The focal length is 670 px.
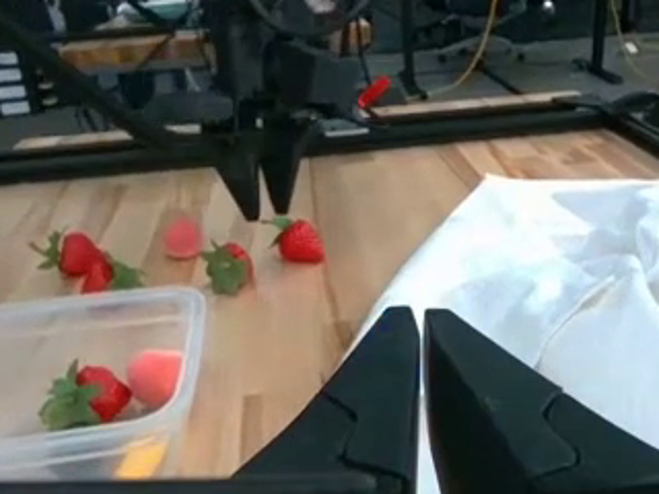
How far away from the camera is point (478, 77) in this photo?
426.5 centimetres

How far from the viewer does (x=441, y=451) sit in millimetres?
93

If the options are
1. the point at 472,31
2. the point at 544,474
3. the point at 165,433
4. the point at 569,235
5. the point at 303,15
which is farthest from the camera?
the point at 472,31

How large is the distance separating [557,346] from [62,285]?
0.368m

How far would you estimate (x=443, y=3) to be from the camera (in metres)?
4.254

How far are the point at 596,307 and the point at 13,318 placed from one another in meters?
0.316

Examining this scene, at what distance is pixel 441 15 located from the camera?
4285 millimetres

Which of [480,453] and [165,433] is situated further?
[165,433]

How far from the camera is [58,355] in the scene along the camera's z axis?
388 mm

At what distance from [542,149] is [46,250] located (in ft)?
1.644

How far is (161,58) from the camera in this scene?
1722 millimetres

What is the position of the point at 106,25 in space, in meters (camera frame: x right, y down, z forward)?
(-0.625, -0.623, 1.899)

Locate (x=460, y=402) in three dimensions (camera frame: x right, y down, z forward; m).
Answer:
(0.016, 0.019, 0.084)

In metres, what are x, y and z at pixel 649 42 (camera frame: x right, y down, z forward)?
(2.225, -1.424, 4.466)

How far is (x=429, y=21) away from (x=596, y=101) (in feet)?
12.380

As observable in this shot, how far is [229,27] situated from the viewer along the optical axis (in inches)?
17.12

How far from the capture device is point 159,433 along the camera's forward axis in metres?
0.290

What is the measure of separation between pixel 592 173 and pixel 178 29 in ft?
4.448

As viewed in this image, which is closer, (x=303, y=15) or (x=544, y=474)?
(x=544, y=474)

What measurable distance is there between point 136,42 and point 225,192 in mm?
1201

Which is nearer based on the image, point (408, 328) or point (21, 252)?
point (408, 328)

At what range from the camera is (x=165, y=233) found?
0.599 m

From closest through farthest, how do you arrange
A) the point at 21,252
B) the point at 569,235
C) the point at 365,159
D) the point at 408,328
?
the point at 408,328, the point at 569,235, the point at 21,252, the point at 365,159
